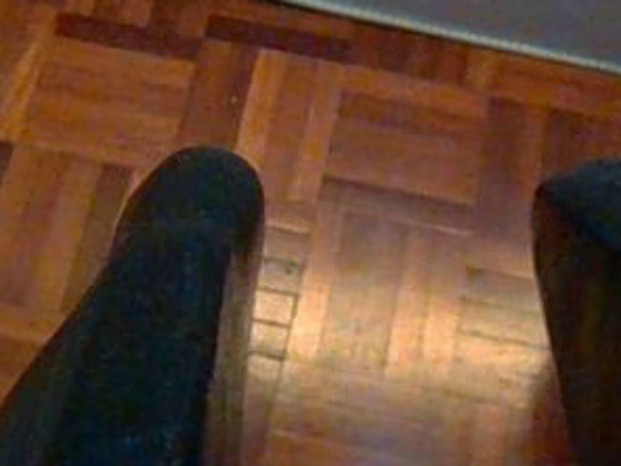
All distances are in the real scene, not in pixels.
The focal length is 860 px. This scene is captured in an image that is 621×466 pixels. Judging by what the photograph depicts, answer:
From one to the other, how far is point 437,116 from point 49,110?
310mm

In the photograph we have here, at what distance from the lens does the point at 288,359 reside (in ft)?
2.062

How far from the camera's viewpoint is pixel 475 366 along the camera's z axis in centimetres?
62.9

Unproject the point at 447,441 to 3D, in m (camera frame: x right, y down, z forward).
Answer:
(0.099, 0.148, 0.616)

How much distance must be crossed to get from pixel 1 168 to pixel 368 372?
322 mm

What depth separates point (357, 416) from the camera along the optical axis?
619mm

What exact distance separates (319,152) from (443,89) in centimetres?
11.5

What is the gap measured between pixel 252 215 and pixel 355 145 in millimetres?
577

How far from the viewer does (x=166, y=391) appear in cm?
6.3

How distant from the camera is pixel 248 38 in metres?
0.688

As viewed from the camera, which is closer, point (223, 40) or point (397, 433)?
point (397, 433)

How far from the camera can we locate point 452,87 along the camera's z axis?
2.235 ft

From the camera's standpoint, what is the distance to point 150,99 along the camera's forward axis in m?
0.674

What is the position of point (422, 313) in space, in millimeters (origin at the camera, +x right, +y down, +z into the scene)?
(85, 59, 638)

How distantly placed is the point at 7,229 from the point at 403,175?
307 mm

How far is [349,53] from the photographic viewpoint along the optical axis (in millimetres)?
687

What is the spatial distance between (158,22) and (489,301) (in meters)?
0.349

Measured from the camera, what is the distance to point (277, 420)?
0.618 metres

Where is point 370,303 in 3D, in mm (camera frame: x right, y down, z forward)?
(46, 51, 639)
